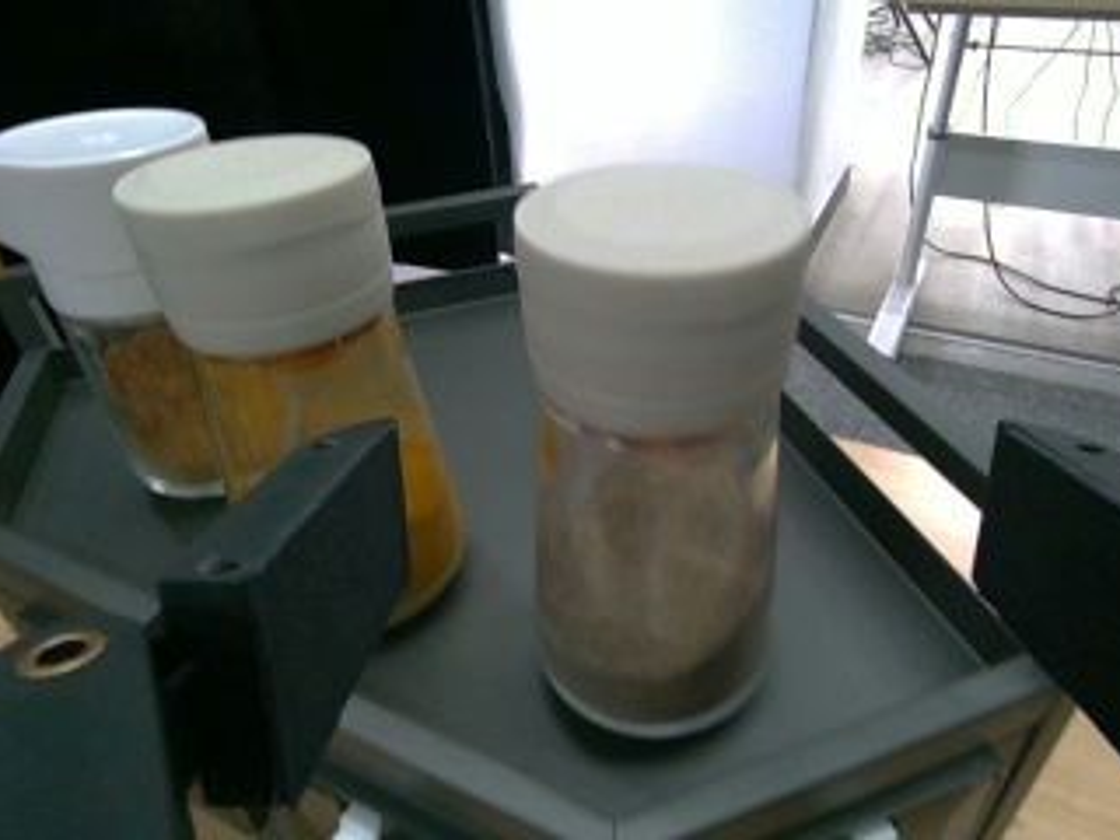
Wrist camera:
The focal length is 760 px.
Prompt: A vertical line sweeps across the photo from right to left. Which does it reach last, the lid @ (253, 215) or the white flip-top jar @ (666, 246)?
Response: The lid.

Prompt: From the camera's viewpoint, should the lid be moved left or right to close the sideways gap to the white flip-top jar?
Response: Right.

